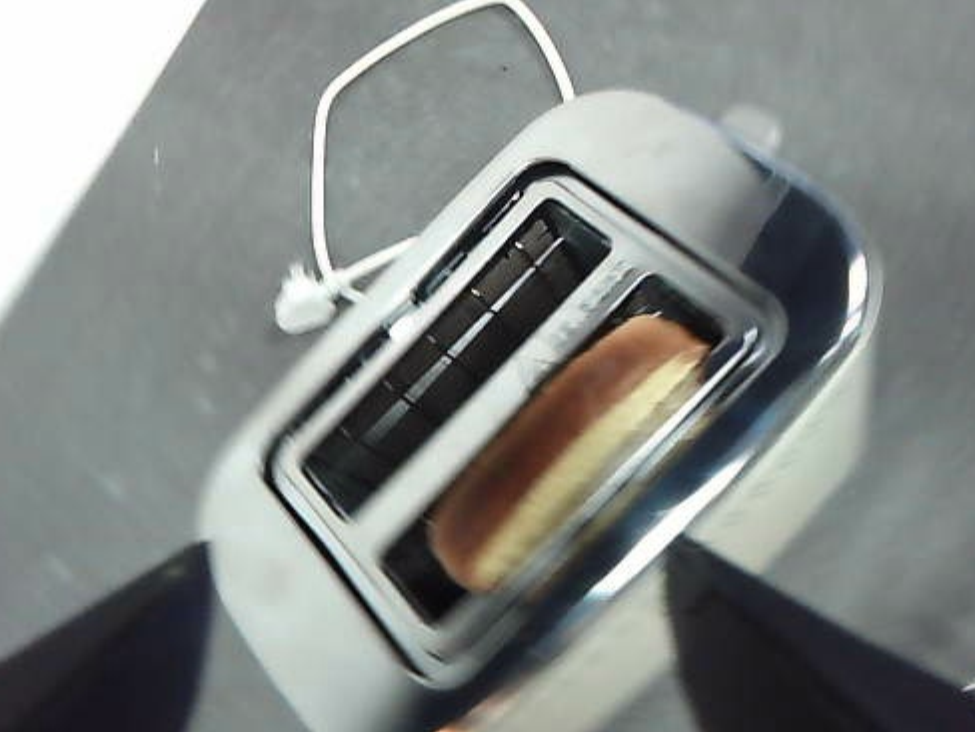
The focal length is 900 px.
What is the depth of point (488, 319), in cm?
36.4
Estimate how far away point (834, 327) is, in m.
0.282
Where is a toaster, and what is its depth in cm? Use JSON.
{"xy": [626, 207], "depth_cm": 32.2}
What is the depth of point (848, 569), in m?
0.423
